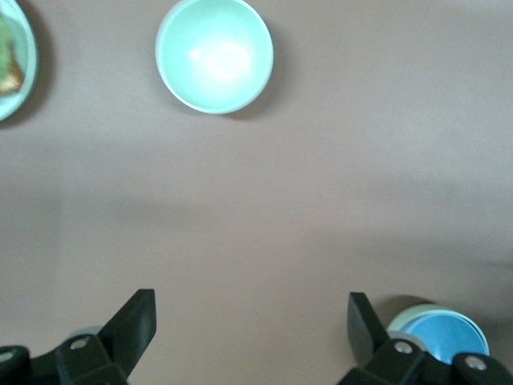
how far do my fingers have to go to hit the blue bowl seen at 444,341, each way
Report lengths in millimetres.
right 243 mm, then down 173 mm, then forward 263 mm
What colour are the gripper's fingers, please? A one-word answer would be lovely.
Black
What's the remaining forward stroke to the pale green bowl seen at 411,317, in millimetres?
248 mm
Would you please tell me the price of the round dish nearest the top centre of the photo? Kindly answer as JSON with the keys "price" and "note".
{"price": null, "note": "The price can't be told from the photo."}
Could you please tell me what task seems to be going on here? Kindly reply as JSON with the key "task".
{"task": "handling or arranging dishes on a flat surface"}
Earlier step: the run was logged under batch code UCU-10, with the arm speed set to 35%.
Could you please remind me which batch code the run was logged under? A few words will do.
Batch code UCU-10
